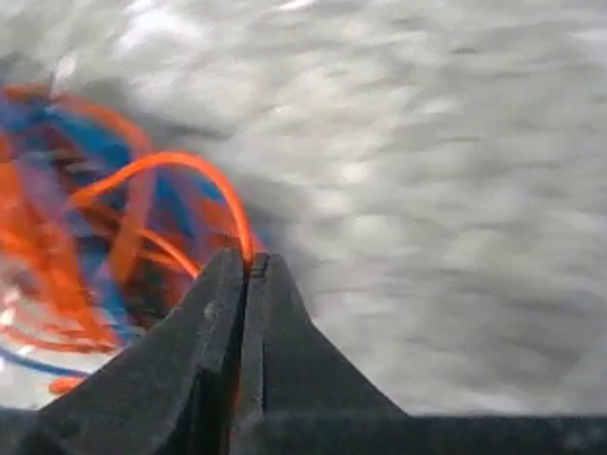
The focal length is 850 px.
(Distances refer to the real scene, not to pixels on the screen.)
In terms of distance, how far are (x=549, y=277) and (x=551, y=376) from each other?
23 millimetres

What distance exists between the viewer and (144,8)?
0.722 feet

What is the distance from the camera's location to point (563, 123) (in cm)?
19.9

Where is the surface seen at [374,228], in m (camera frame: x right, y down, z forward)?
(0.017, 0.000, 0.211)

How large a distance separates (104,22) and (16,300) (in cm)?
8.1

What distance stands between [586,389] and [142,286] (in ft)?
0.369

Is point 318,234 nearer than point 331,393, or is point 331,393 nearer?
point 331,393

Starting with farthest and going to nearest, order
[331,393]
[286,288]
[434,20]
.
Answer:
[434,20], [286,288], [331,393]

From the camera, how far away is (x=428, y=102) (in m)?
0.205

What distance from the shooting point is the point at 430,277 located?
0.684ft

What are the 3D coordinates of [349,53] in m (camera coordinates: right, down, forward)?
(0.011, -0.044, 0.209)

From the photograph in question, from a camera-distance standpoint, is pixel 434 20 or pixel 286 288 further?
pixel 434 20

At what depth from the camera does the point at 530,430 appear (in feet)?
0.111

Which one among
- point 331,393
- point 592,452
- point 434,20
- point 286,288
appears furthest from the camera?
point 434,20

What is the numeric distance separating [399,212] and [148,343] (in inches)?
4.65

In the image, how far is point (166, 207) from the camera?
0.221 m

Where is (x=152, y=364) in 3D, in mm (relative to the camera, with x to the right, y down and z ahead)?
(-16, 15, 93)

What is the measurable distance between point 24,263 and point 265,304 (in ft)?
0.452

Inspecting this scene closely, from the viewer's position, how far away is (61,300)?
228 millimetres

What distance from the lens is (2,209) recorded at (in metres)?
0.230

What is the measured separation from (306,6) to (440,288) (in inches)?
3.06

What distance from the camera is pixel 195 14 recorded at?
0.217 m

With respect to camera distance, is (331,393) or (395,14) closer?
(331,393)
